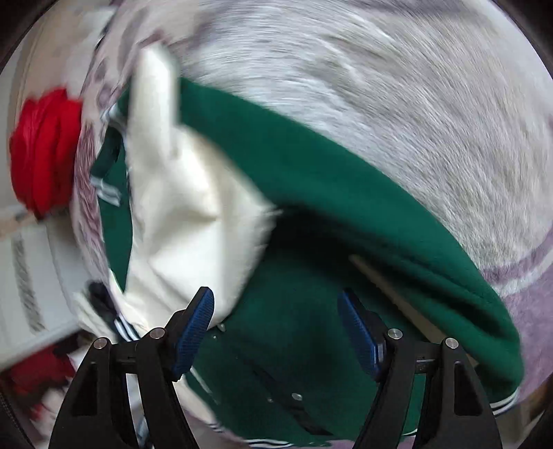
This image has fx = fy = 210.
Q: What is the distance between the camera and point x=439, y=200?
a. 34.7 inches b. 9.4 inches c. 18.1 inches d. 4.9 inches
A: d.
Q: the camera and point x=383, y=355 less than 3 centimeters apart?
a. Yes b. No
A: b.
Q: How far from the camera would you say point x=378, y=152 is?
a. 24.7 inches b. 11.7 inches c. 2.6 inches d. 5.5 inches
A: d.
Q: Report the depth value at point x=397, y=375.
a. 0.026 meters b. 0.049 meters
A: b.
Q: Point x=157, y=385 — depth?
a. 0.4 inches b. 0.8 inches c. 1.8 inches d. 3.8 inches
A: c.
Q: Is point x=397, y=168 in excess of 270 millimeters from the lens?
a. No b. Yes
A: a.
